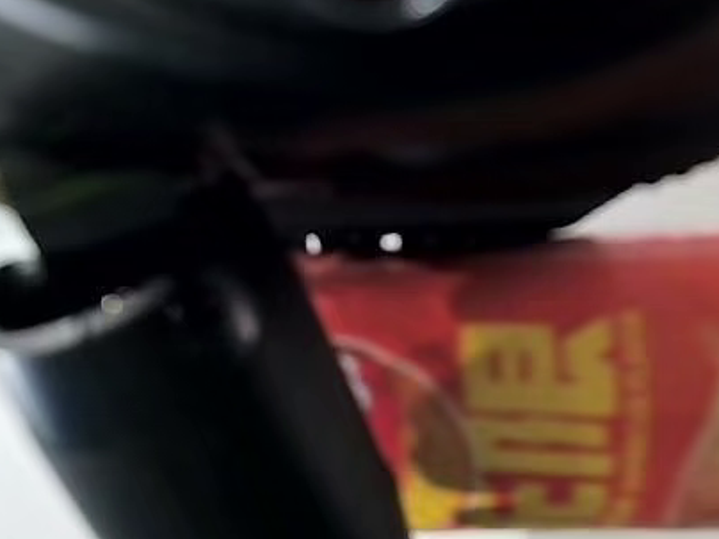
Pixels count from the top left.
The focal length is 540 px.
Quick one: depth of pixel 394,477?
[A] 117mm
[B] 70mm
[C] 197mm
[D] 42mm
B
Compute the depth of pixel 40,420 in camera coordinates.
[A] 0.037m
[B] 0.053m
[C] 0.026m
B
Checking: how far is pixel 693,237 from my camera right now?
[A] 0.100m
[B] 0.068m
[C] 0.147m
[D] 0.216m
B
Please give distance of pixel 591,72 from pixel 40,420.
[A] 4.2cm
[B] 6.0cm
B
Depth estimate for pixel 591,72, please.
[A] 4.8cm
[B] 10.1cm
A
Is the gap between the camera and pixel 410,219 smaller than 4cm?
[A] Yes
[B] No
B
